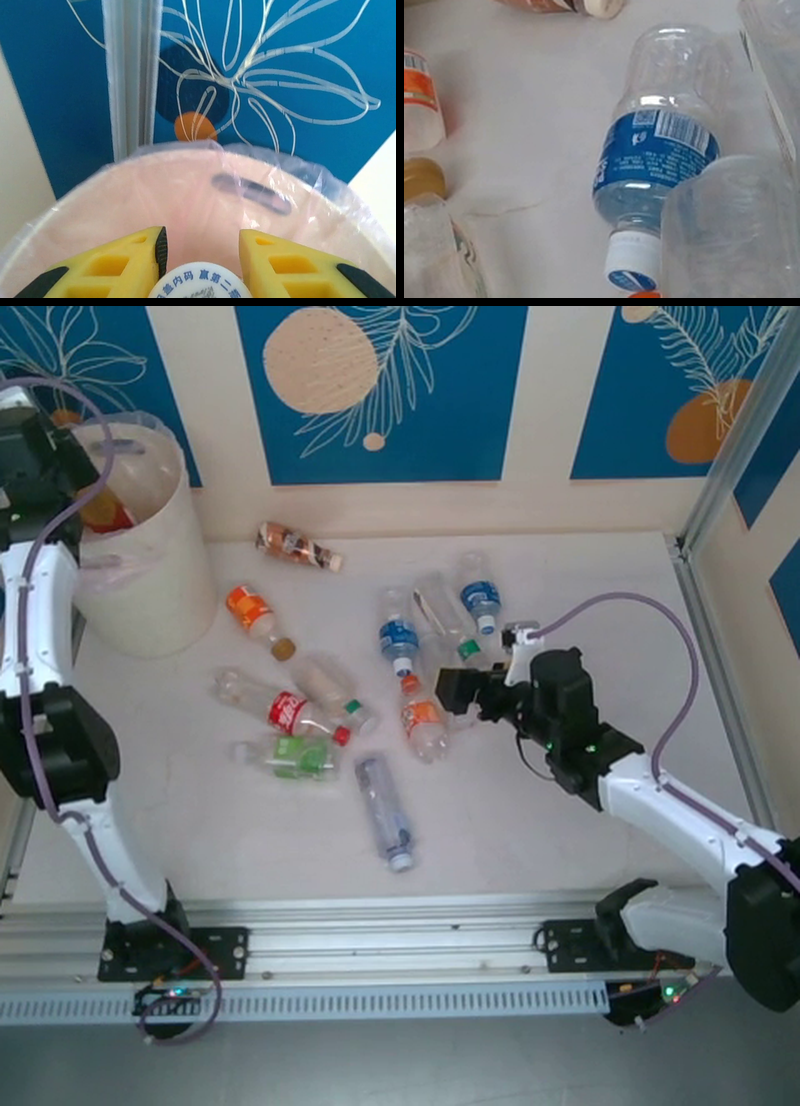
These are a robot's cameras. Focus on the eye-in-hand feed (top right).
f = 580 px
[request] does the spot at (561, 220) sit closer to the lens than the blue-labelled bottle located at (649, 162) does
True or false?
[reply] false
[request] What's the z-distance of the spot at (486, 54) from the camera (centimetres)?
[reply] approximately 55.7 centimetres
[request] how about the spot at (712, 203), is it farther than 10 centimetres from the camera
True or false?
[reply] true
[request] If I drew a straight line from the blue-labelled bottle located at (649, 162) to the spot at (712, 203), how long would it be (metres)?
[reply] approximately 0.065 metres
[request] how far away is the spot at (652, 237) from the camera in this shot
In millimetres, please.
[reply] approximately 287 millimetres
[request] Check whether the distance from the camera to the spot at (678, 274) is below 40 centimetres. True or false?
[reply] true
